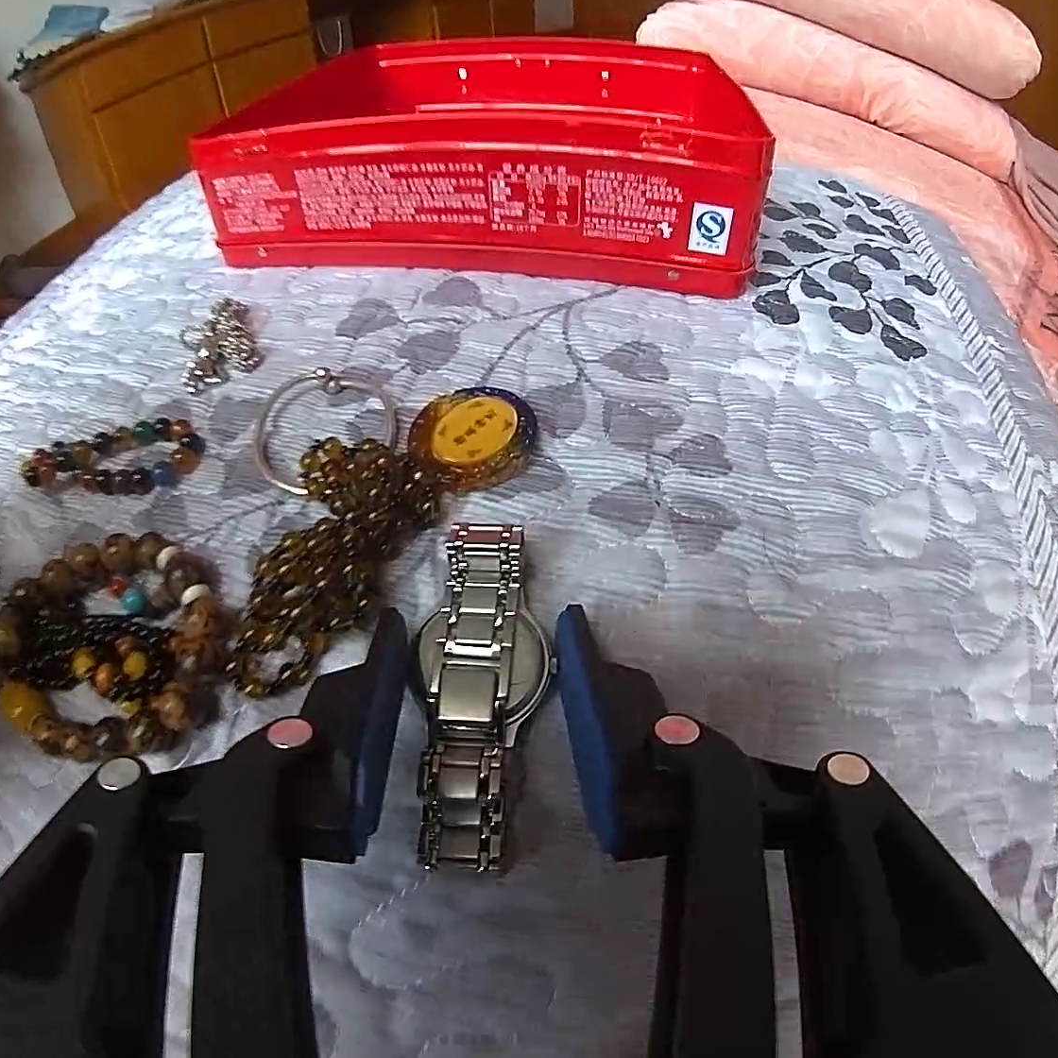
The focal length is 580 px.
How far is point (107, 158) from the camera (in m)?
1.103
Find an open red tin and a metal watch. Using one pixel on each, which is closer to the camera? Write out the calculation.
Open red tin: at (482, 157), depth ~ 19.0 cm
Metal watch: at (482, 672), depth ~ 11.7 cm
Comparison: 11.7 < 19.0
Closer: metal watch
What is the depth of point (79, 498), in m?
0.168
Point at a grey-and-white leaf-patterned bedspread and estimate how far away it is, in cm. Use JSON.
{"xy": [812, 511], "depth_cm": 14.5}
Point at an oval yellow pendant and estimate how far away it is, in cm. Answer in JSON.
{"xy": [477, 435], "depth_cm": 16.2}
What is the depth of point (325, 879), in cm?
9.6
